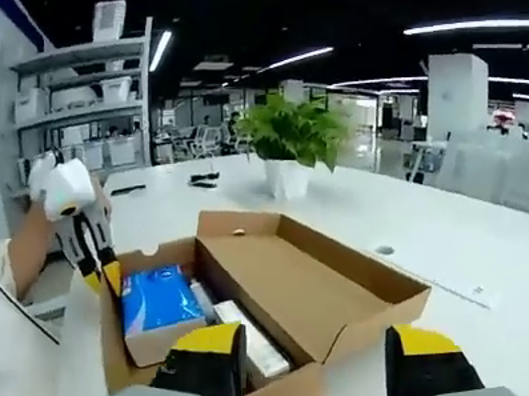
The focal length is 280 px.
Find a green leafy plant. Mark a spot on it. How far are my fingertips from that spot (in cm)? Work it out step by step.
Where the fingertips would meet: at (329, 316), depth ≈ 12.8 cm
Green leafy plant: at (285, 130), depth ≈ 81.6 cm
Forward = object depth - fingertip depth = 81.6 - 12.8 = 68.8 cm
Right of the fingertips ≈ -7.2 cm
Down from the fingertips ≈ -26.8 cm
Distance = sqrt(forward^2 + right^2 + down^2) = sqrt(68.8^2 + (-7.2)^2 + (-26.8)^2) = 74.2 cm
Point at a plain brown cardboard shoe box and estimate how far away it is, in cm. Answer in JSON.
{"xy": [327, 302], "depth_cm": 29.5}
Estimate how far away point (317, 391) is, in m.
0.193
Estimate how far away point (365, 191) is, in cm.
100.8
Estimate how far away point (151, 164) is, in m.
2.111
